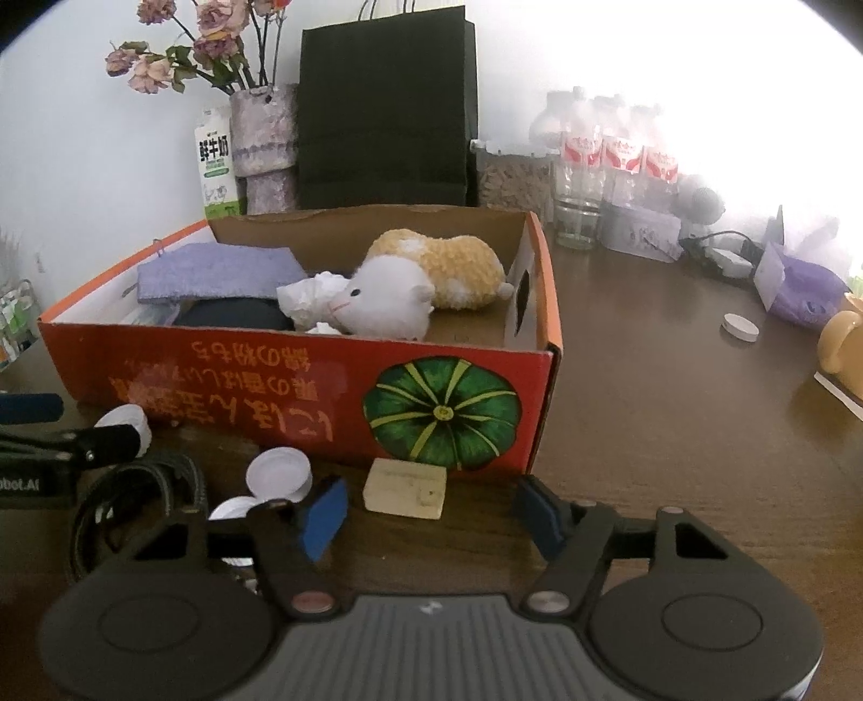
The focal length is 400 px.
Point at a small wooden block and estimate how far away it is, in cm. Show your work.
Pixel: (406, 488)
Endpoints: (365, 483), (445, 494)
Size in pixels = sqrt((445 - 365)^2 + (494 - 483)^2) = 81 px
Actual size: about 3.4 cm
Distance = focal length * actual size / size in pixels = 400 * 3.4 / 81 = 16.8 cm
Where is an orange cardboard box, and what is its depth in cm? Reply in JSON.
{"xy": [227, 378], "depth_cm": 16.1}
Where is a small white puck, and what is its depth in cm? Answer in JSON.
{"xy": [740, 327], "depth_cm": 29.5}
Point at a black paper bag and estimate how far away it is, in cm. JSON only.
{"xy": [386, 108], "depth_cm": 44.7}
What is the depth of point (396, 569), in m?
0.144
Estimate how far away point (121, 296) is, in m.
0.254
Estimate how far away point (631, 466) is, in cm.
18.3
